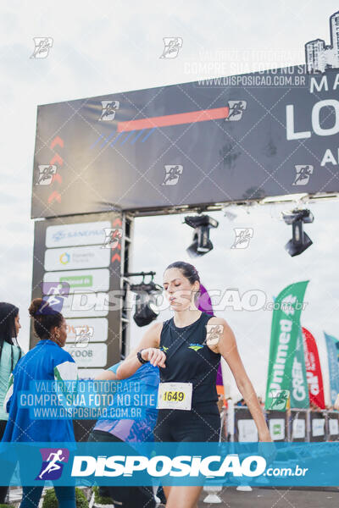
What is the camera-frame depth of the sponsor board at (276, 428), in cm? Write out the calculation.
Edges: (277, 418), (277, 441)
Actual size across the line of sight ~ 40.4 cm
Apparent size = 441 - 418 = 23 px
Focal length ~ 530 px
Depth = focal length * actual size / apparent size = 530 * 40.4 / 23 = 931.0 cm
